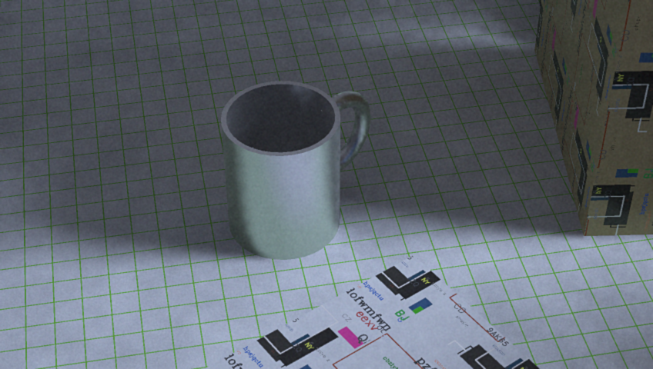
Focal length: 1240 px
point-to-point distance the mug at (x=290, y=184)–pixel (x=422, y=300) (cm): 10.1
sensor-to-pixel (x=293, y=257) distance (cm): 73.7
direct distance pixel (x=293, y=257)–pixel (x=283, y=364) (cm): 8.1
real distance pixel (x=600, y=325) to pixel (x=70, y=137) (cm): 36.4
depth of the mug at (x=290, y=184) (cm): 69.9
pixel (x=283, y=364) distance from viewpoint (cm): 67.8
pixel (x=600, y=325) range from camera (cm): 69.9
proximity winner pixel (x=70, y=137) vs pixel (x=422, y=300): pixel (x=422, y=300)
